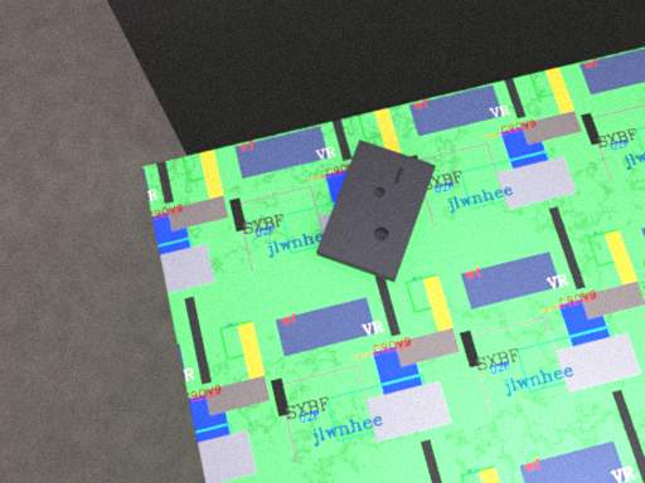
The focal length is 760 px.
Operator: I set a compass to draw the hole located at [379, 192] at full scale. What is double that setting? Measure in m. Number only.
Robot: 0.017
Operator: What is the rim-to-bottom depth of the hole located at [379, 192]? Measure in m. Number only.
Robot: 0.009
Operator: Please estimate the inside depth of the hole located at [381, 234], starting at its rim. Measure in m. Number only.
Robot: 0.017
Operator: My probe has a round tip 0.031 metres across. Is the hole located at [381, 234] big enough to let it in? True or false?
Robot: False.
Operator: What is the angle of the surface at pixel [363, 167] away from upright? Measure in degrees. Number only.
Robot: 90
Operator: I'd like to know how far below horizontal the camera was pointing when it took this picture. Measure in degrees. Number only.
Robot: 75
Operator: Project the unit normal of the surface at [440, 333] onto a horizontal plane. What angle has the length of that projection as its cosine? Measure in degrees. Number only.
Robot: 90
